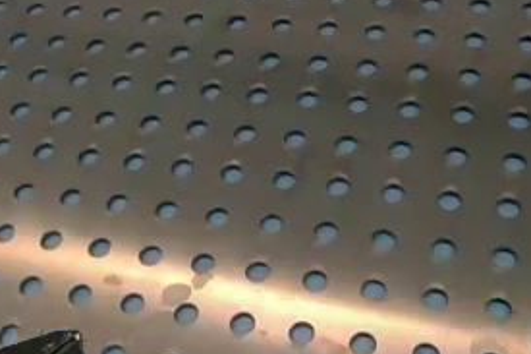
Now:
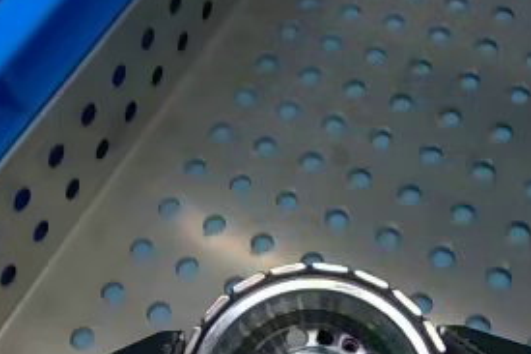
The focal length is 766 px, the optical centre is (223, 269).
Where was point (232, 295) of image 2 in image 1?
moved
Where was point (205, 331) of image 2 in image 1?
on the gripper
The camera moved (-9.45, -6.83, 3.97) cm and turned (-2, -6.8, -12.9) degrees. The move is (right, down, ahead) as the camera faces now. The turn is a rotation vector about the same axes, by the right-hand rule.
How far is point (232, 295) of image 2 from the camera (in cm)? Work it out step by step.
Same point in image 1: it moved, so can't triangulate
Depth by eye ≈ 10.3 cm
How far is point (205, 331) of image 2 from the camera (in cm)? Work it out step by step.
Same point in image 1: it moves with the camera, so can't triangulate
Depth by eye ≈ 10.1 cm
